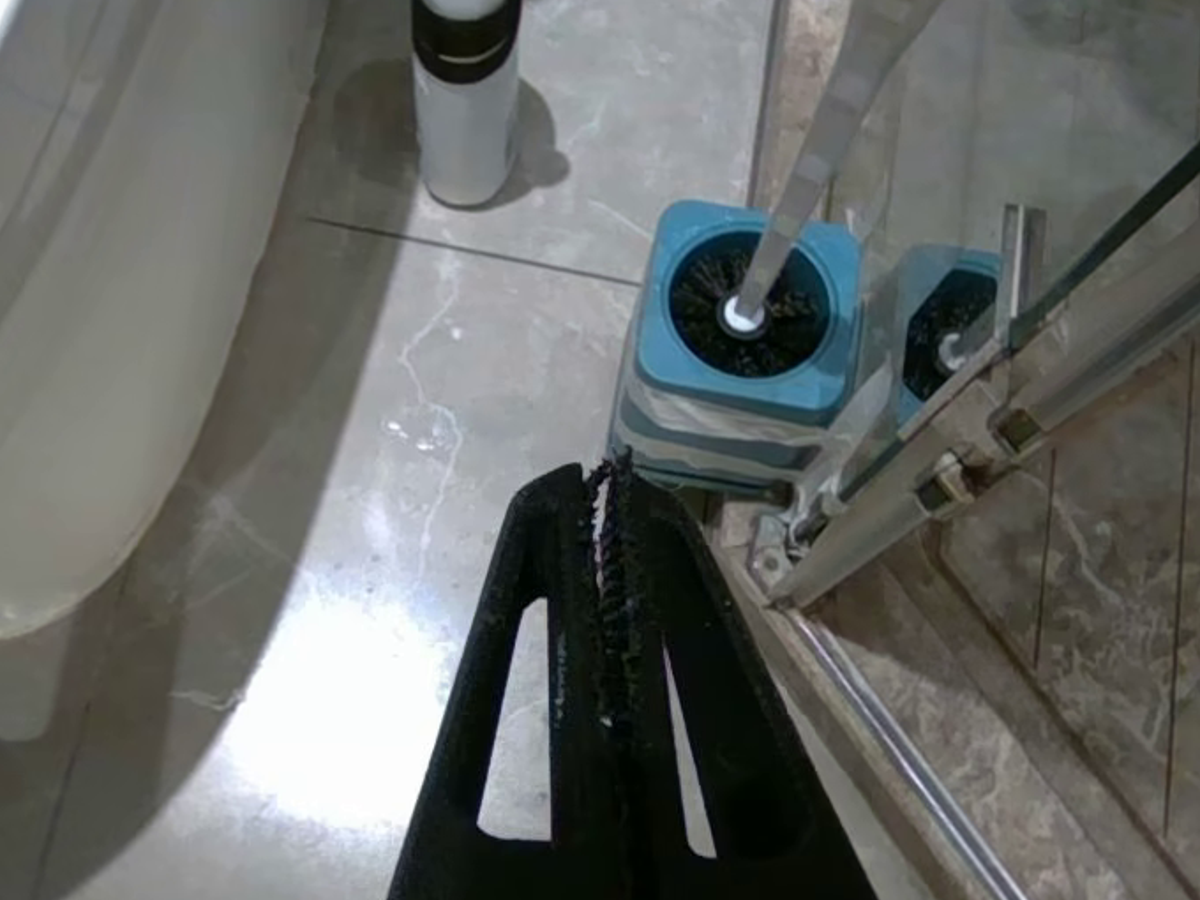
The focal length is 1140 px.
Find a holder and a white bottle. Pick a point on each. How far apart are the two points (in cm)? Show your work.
Holder: at (752, 337), depth ≈ 54.7 cm
White bottle: at (465, 66), depth ≈ 61.1 cm
Gap across the image ≈ 21.1 cm
Depth gap = 61.1 − 54.7 = 6.4 cm
Distance = √(gap across the image² + depth gap²) = √(21.1² + 6.4²) = 22.0 cm
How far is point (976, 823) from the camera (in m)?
0.615
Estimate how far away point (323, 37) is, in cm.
77.4
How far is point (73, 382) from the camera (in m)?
0.556
